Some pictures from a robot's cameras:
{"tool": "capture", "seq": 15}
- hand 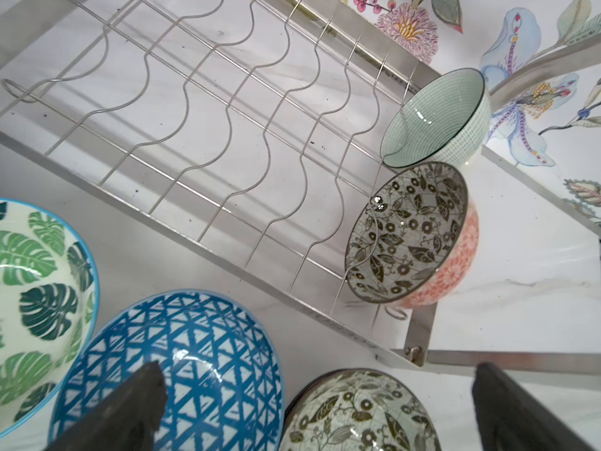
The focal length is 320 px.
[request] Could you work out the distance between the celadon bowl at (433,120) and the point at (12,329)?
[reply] I get 376 mm.
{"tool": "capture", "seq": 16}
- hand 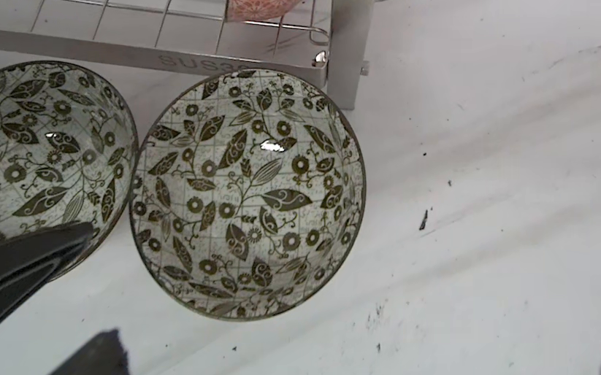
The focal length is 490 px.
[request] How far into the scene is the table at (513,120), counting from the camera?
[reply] About 335 mm from the camera.
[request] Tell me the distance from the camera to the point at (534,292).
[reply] Depth: 316 mm.
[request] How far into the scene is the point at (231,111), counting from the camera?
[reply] Maybe 291 mm.
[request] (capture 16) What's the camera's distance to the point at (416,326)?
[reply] The point at (416,326) sits about 317 mm away.
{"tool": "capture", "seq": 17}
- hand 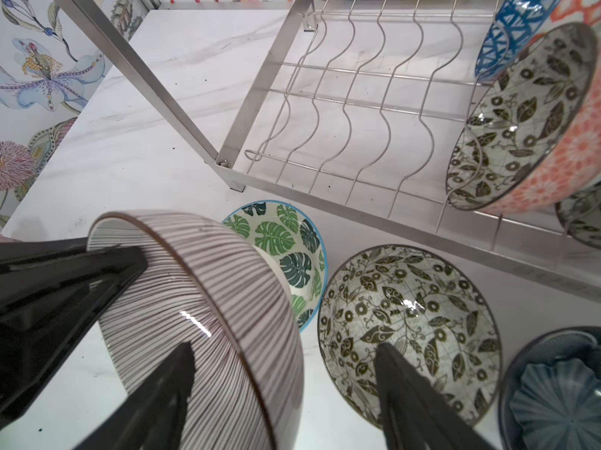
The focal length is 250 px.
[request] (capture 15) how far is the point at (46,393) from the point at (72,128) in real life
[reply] About 183 mm.
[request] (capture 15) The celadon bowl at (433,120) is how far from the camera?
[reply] Close to 318 mm.
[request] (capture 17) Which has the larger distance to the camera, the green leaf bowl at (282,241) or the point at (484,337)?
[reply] The green leaf bowl at (282,241) is more distant.
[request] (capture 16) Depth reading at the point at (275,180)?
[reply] Depth: 306 mm.
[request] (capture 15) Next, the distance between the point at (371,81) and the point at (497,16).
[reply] Close to 159 mm.
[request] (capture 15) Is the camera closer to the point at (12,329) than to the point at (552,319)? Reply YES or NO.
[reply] YES.
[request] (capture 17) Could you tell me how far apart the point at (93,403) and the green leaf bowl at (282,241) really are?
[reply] I get 281 mm.
